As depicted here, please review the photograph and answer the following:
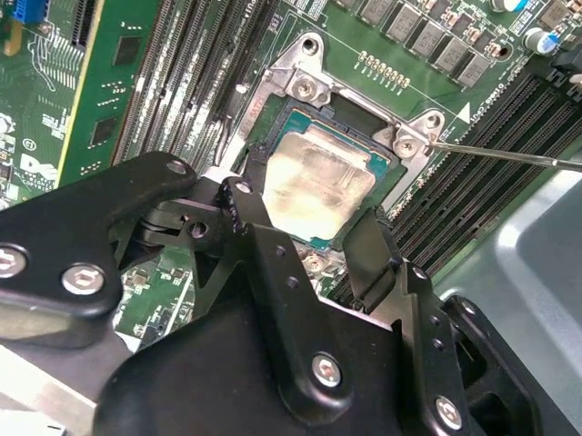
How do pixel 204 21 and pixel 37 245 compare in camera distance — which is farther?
pixel 204 21

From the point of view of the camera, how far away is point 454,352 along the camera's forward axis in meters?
0.085

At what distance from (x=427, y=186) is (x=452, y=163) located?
0.014m

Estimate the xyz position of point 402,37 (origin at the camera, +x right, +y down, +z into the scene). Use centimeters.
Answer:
(3.9, -6.1, 12.2)

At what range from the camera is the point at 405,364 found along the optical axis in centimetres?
7.8

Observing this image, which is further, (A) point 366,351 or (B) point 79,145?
(B) point 79,145

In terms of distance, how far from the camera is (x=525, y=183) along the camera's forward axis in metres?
0.155

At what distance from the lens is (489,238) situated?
6.77 inches

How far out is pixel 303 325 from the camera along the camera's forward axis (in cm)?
6.8

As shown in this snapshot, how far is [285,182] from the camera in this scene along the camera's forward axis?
0.484ft

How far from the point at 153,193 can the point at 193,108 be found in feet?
0.195

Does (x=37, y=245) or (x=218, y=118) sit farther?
(x=218, y=118)

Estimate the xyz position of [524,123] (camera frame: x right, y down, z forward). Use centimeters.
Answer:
(9.2, -3.7, 14.0)

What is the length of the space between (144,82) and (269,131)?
0.049 m

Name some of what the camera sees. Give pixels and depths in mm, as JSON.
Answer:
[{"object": "cpu", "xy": [313, 182], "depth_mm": 148}]

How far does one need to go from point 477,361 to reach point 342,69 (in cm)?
10.4

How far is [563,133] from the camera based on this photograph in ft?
0.465

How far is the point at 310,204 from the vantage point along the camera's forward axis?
6.05 inches
